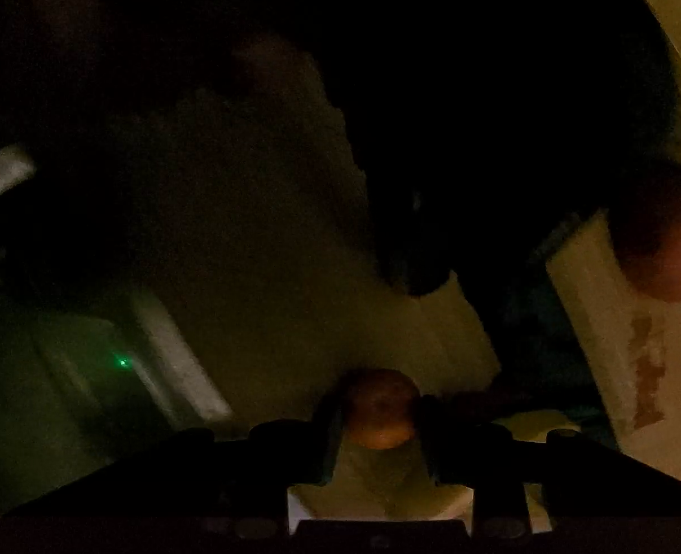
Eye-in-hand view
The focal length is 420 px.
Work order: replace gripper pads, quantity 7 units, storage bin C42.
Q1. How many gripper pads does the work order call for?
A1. The work order calls for 7 units.

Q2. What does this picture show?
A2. It shows a dim view from a gripper with a round, orange-brown object between its dark fingers.

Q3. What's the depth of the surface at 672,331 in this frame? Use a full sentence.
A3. In camera coordinates, the surface at 672,331 has a depth of 19.7 centimetres.

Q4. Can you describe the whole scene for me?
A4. The scene is very dark, with a gripper along the bottom edge and a round, orange-brown object between its fingers. Another rounded reddish object sits at the right edge near a pale surface with reddish markings. A small green light glows on the left, and large black shapes fill much of the upper part.

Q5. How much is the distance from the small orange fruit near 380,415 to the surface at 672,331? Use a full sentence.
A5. As the crow flies, the small orange fruit near 380,415 to the surface at 672,331 is 19.9 centimetres.

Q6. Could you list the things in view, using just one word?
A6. Gripper

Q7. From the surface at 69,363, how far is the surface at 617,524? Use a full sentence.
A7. From the surface at 69,363 to the surface at 617,524 it is 17.0 centimetres.

